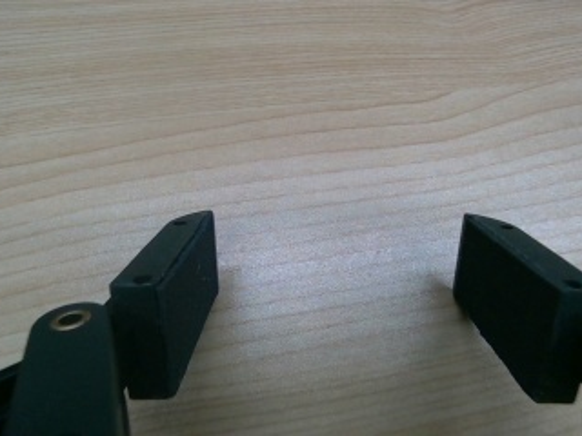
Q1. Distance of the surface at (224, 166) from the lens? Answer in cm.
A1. 12.9 centimetres

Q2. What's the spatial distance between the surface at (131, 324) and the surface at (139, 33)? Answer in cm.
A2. 14.0 centimetres

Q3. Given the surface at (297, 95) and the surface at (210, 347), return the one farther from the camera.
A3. The surface at (297, 95)

